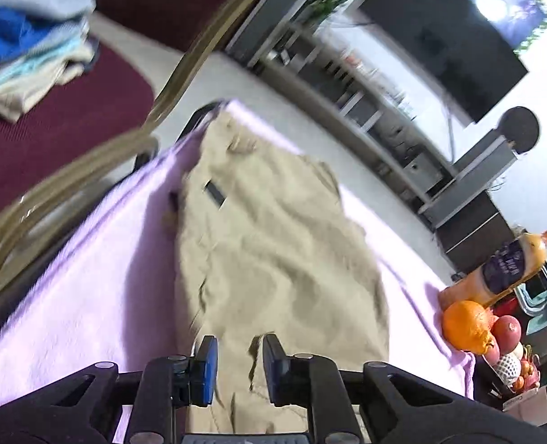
please estimate depth for the juice bottle located at (506, 265)
Tell me briefly.
53.5 centimeters or so.
which of the surface at (484, 198) and the surface at (76, 263) does the camera see from farther away
Answer in a sentence.
The surface at (484, 198) is farther.
Give me the depth of the table located at (73, 306). Tell me briefly.
Maybe 19.1 centimeters.
The surface at (299, 347) — depth? Answer in a sentence.
I'd estimate 28.8 centimeters.
Tell me the distance between the camera and the surface at (337, 146). Tell me briefly.
222.0 centimeters.
